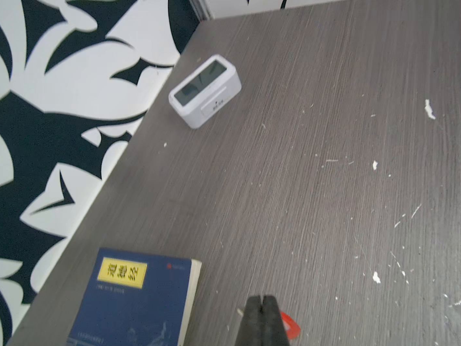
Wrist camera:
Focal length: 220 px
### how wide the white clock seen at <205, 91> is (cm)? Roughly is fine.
Approx. 9 cm.

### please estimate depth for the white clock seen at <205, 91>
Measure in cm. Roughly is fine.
Approx. 41 cm.

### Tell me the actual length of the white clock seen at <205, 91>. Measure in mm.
Approx. 135 mm.

